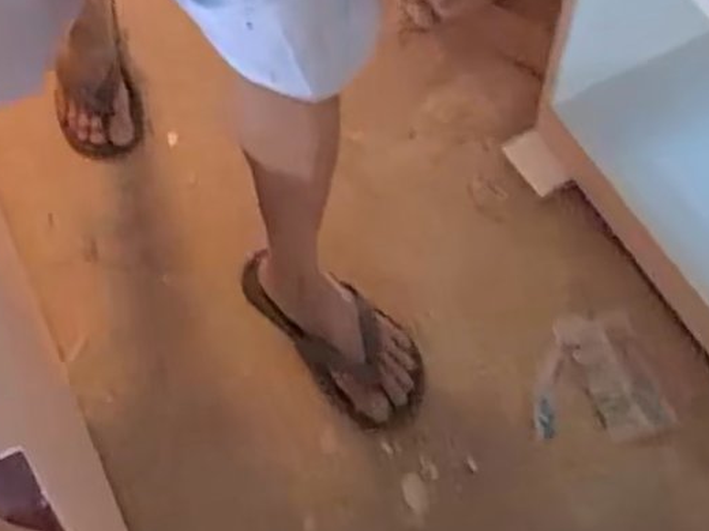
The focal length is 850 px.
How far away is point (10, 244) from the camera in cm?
108.7

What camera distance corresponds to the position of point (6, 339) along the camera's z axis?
102.7cm

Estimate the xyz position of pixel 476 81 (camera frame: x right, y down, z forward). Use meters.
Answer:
(0.173, -0.261, 1.197)

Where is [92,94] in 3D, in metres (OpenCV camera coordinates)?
(-0.350, -0.229, 1.163)

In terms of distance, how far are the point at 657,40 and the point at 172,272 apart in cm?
74.1

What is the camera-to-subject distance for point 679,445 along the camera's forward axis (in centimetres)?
94.5

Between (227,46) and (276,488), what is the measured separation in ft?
1.644

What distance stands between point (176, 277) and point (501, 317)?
416 millimetres

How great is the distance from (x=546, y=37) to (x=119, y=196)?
0.656 metres

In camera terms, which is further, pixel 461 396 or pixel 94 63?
pixel 94 63

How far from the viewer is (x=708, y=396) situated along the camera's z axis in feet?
3.157

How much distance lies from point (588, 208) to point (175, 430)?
58.0 centimetres

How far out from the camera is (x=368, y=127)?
3.881ft

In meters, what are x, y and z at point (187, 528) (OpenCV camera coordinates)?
(-0.181, 0.287, 0.941)

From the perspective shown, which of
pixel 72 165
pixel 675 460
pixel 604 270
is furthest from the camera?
pixel 72 165

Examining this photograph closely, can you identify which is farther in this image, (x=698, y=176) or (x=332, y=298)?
(x=698, y=176)

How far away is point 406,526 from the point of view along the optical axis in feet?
3.077

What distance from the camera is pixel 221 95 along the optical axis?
122.1 cm

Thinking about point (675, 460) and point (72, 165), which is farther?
point (72, 165)

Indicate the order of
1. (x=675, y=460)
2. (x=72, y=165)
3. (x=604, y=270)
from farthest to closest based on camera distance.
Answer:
1. (x=72, y=165)
2. (x=604, y=270)
3. (x=675, y=460)

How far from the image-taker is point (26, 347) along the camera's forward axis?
1030mm

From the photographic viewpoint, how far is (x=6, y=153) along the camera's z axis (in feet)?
3.732

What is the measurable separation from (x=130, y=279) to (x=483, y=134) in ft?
1.665
